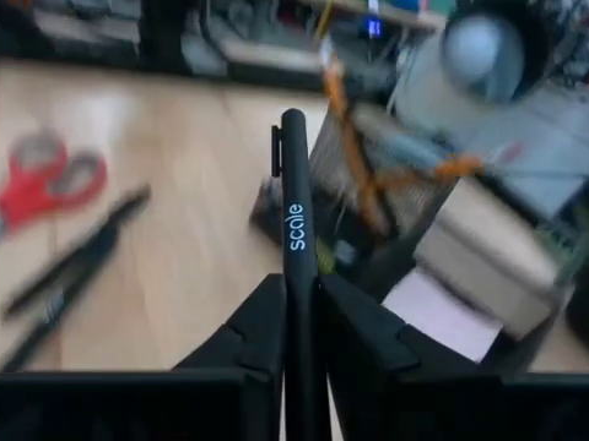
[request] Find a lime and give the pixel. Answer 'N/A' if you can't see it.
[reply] N/A
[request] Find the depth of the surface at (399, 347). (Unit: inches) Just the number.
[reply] 2.6
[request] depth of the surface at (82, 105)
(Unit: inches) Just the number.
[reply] 14.9
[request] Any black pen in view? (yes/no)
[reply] yes
